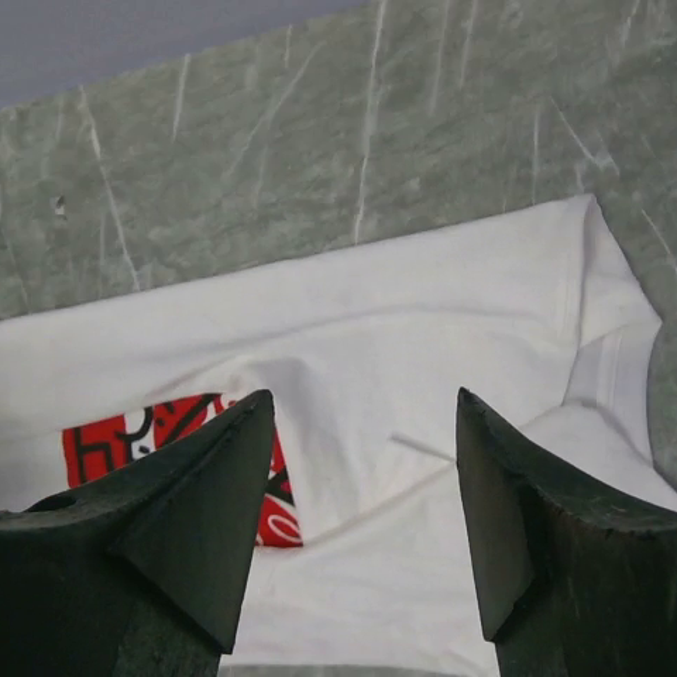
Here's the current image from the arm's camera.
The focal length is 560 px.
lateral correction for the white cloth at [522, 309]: Right 0.094 m.
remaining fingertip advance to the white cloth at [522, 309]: 0.160 m.
